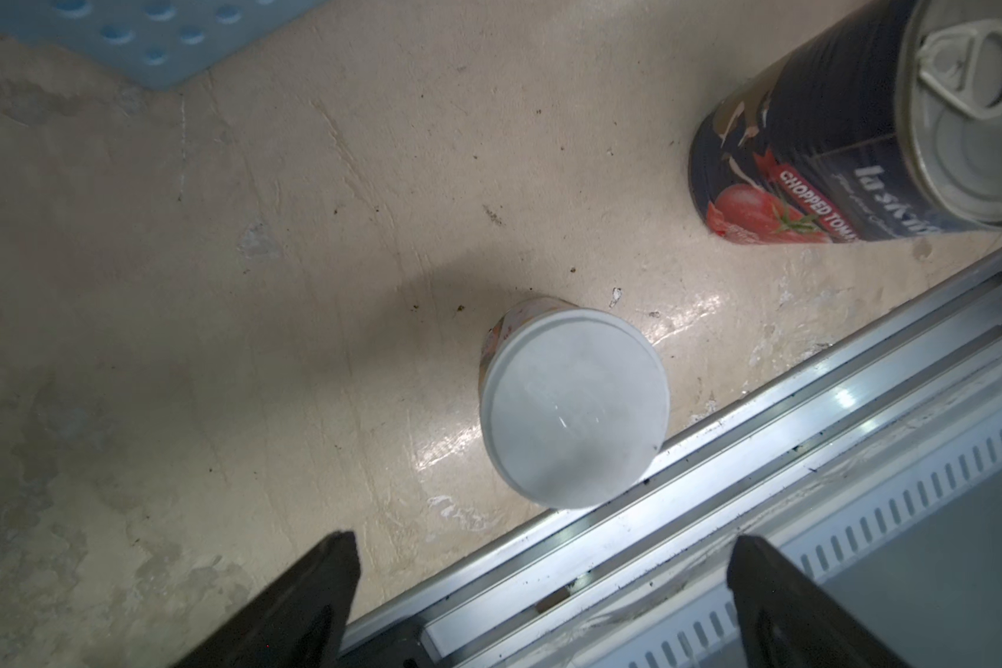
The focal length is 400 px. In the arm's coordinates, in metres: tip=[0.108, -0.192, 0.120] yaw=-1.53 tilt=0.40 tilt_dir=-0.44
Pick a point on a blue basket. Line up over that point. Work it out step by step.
Blue basket: at (155, 32)
Spot straight below the gripper: (531, 483)
Offset right in the image ~ -0.119 m
Offset up in the image ~ 0.140 m
Image right, in the arm's axes = (cos(yaw), sin(yaw)) = (cos(-1.53), sin(-1.53)) = (0.041, -0.999)
Image up, in the arm's axes = (-sin(yaw), cos(yaw)) = (0.999, 0.041)
Move = offset right * image right + offset up * image up = -0.119 * (0.041, -0.999) + 0.140 * (0.999, 0.041) = (0.135, 0.125) m
New position = tip + move = (0.108, -0.192) + (0.135, 0.125) = (0.243, -0.067) m
Distance to move = sqrt(0.135**2 + 0.125**2) = 0.184 m
Lined up already (within 0.02 m)? 0.184 >= 0.02, so no
